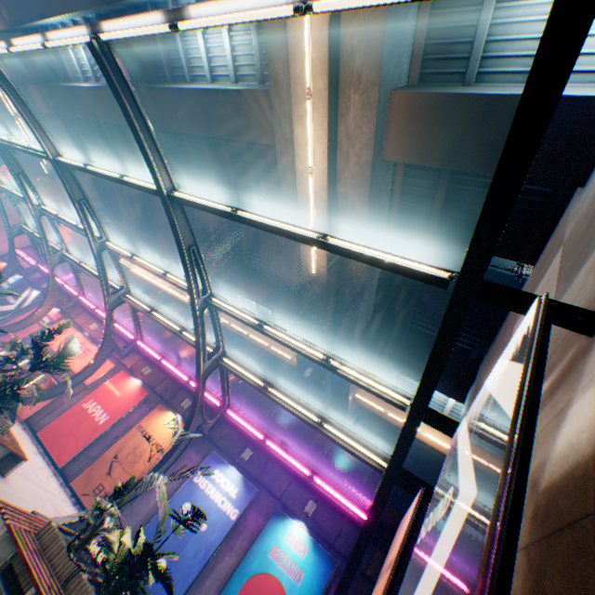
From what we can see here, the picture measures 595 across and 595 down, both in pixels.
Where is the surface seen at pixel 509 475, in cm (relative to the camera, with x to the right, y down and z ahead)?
(109, 92, 153)

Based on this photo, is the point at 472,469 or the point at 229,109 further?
the point at 229,109

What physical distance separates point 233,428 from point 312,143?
12.4 m

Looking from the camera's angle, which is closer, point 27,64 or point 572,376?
point 572,376

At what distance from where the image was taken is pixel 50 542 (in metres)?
5.68

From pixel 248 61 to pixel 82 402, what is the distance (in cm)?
1838

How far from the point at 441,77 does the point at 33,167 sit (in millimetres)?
42810

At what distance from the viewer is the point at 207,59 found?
14688mm

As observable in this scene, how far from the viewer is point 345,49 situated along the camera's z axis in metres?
9.00

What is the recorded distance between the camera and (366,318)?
55.5 ft

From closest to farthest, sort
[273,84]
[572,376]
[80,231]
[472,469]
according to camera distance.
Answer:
[472,469] < [572,376] < [273,84] < [80,231]

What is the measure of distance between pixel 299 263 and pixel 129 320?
1217 centimetres

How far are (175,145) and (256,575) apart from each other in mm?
23103

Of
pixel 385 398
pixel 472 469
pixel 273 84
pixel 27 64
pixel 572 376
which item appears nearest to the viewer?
pixel 472 469

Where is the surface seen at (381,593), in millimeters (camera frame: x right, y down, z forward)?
(1306, 4596, 4617)

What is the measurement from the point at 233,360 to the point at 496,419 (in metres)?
10.4

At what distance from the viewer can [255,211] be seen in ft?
70.5

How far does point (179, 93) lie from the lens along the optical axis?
1520 centimetres

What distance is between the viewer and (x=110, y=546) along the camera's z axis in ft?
20.5

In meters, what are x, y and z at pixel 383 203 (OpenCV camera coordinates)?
(3.66, -4.02, 12.67)

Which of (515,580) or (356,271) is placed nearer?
(515,580)

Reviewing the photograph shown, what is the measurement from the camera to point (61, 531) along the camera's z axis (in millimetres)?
6070

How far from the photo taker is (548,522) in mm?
2799
